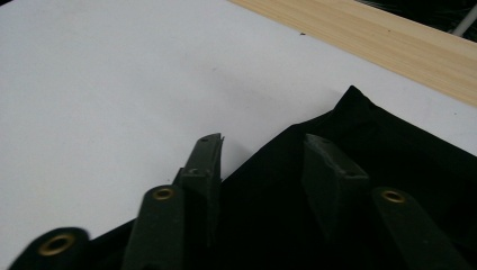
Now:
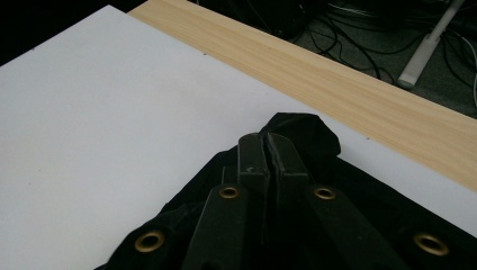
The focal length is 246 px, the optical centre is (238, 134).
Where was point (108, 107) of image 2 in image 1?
[135, 132]
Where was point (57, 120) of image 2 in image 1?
[26, 161]
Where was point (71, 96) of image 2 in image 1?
[55, 106]
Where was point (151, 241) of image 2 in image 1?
on the gripper
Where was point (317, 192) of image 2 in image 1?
on the gripper
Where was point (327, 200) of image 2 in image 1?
on the gripper
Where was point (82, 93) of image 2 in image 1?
[78, 102]
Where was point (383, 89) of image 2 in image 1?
out of view
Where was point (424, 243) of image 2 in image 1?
on the gripper
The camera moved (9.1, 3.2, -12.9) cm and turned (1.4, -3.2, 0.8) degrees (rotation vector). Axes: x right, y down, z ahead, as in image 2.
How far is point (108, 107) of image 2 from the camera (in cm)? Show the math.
Same point in image 1: (135, 132)
Lens distortion: small
Without the rotation = (135, 132) rotated by (-1.4, 3.2, -0.8) degrees = (151, 139)
Parallax in x = 151 - 108 = 43 px
Pixels from centre = 151 - 238 = -87 px
Depth = (focal length · move right - pixels from centre · move ahead) / parallax = (246 · 9.1 - (-87) · (-12.9)) / 43 = (2238.6 - 1122.3) / 43 = 1116.3 / 43 = 26.0 cm
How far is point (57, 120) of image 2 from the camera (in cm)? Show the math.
Same point in image 1: (26, 161)
Lens distortion: small
Without the rotation = (26, 161) rotated by (-1.4, 3.2, -0.8) degrees = (49, 169)
Parallax in y = 169 - 120 = 49 px
Pixels from centre = 169 - 134 = 35 px
Depth = (focal length · move down - pixels from centre · move ahead) / parallax = (246 · 3.2 - 35 · (-12.9)) / 49 = (787.2 - (-451.5)) / 49 = 1238.7 / 49 = 25.3 cm
